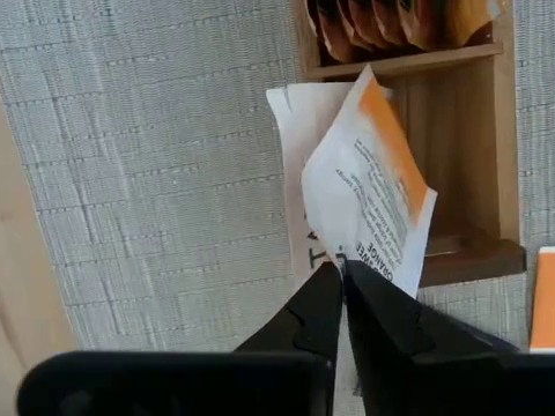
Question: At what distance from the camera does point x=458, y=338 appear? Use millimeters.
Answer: 59 millimeters.

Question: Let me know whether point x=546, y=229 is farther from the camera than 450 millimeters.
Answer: No

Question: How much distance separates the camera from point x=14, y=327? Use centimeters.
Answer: 23.1 centimeters, roughly.

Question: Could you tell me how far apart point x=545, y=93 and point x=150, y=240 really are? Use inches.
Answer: It comes to 8.9 inches.

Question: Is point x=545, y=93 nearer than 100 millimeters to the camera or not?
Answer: No

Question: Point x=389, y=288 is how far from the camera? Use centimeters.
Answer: 8.1 centimeters from the camera.

